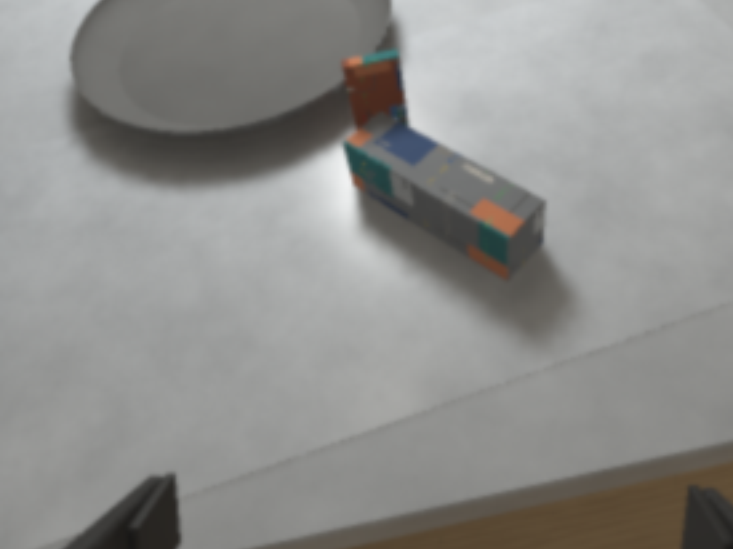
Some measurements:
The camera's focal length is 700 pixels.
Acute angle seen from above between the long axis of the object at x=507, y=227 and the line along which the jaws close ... 40°
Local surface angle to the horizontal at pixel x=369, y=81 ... 90°
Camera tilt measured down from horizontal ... 54°
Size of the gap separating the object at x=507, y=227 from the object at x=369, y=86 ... 9 millimeters
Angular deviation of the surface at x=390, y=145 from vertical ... 90°
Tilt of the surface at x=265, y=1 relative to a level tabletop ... 0°
